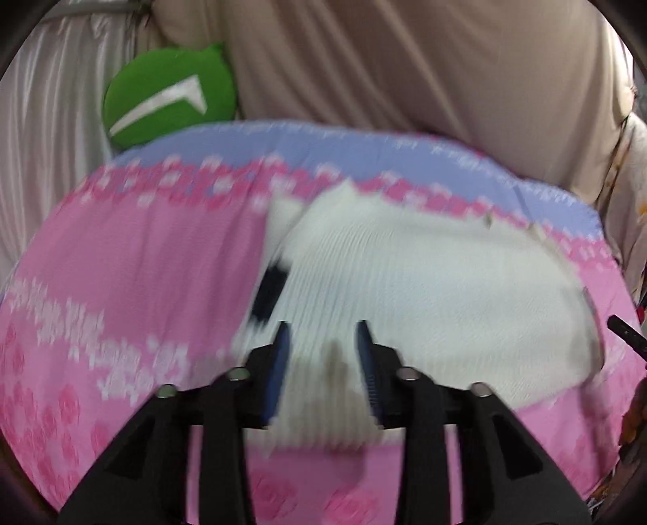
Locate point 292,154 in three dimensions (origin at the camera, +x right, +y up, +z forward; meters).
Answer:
(-0.048, 0.179, 0.377)

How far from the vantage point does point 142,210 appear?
284mm

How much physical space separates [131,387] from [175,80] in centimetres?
61.5

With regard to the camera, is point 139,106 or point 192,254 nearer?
point 192,254

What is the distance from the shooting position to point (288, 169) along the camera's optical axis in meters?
0.352

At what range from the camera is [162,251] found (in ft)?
0.808

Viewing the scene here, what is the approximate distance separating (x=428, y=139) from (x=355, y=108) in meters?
0.195

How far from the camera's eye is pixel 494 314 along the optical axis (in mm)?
195

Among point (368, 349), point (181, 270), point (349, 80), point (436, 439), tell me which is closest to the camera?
point (436, 439)

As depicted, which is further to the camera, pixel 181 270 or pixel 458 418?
pixel 181 270

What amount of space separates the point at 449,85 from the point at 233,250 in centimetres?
56.6

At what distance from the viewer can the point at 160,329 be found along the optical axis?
0.191 m

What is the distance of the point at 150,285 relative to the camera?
21.8 cm

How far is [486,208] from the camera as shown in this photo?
14.22 inches

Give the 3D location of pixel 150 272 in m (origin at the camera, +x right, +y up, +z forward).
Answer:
(-0.188, -0.009, 0.227)

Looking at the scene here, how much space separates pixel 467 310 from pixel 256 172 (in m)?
0.322

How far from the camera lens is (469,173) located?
0.423 meters
